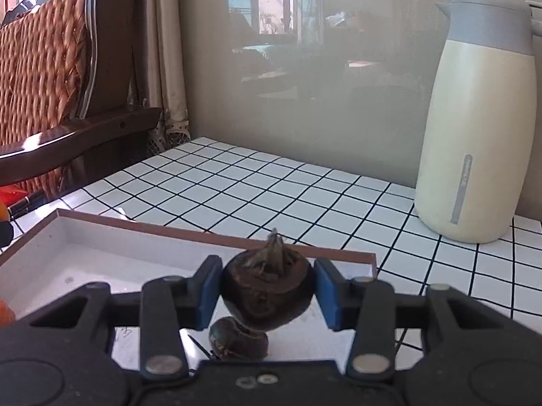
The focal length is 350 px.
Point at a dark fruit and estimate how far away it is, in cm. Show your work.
Location: (265, 284)
Edges: (230, 310), (306, 260)
Apparent span = sqrt((306 - 230)^2 + (310 - 260)^2) = 91 px
Physical span: about 3.5 cm
Depth = focal length * physical span / apparent span = 350 * 3.5 / 91 = 13.5 cm
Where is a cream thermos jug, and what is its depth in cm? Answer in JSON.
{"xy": [483, 103], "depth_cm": 29.6}
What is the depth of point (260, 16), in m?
0.561
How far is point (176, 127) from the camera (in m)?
0.717
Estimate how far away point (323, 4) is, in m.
0.490
